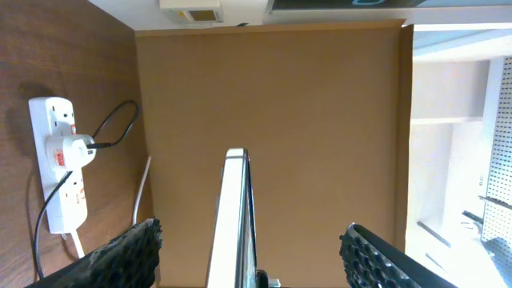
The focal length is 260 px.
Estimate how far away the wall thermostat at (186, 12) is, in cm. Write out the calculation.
Physical size ~ 12.4 cm
Opposite edges: (164, 12), (222, 12)
Size in the image = 222 - 164 = 58 px
Distance = focal length * physical size / size in the image = 260 * 12.4 / 58 = 55.6 cm
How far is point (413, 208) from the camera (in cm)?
258.5
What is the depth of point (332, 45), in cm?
74.5
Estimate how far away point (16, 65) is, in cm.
34.5
